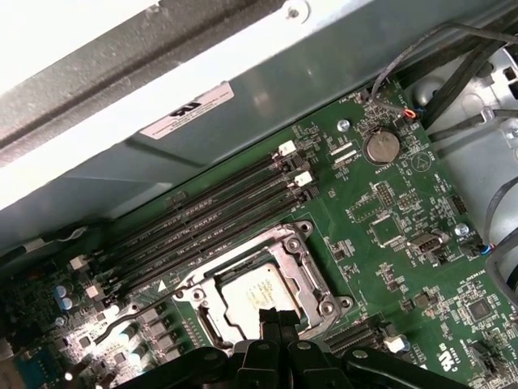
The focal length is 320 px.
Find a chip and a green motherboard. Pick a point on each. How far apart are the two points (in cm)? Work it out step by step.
Chip: pixel (479, 309), depth ≈ 20.4 cm
Green motherboard: pixel (351, 181), depth ≈ 20.6 cm
Offset across the image ≈ 11.7 cm
Depth offset = 20.6 − 20.4 = 0.2 cm
Total distance = √(offset across the image² + depth offset²) = √(11.7² + 0.2²) = 11.7 cm
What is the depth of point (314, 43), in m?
0.098
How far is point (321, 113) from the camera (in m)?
0.205
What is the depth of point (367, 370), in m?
0.099
